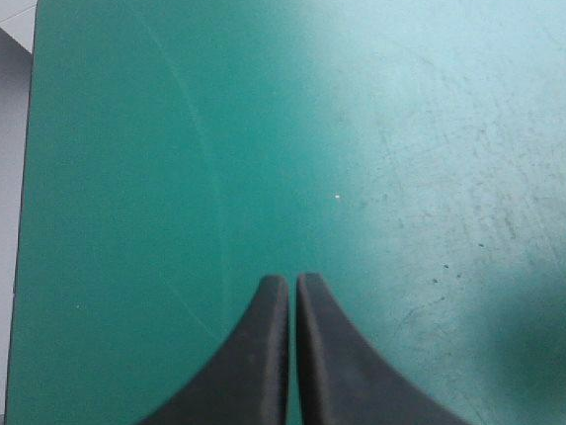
The cover near (174, 118) and the point at (341, 220) are 0.180 m apart.
Along the camera's viewing axis, the point at (412, 114) is 0.387 m out.
Measured in 3D, the distance from the point at (412, 114) to the point at (103, 106) is 0.283 m.
The photo places the cover near (174, 118) at a depth of 0.437 m.
Measured from the camera, the point at (341, 220) is 0.377 m away.
The point at (551, 237) lies at a distance from the point at (125, 219) of about 0.329 m.
